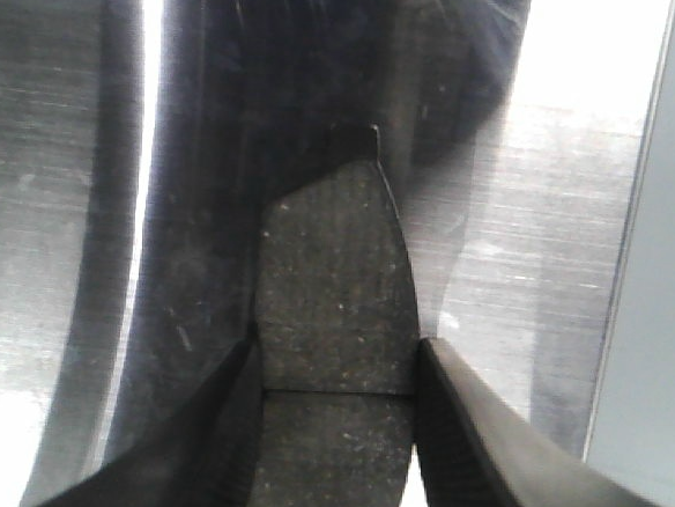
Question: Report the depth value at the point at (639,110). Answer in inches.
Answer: About 5.8 in.

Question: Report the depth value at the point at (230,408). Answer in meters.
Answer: About 0.089 m.

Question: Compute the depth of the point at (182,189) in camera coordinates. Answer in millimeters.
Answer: About 120 mm.

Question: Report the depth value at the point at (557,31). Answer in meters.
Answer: About 0.110 m.

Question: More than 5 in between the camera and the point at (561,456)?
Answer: Nope.

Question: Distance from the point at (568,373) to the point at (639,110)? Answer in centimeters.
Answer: About 7.3 cm.

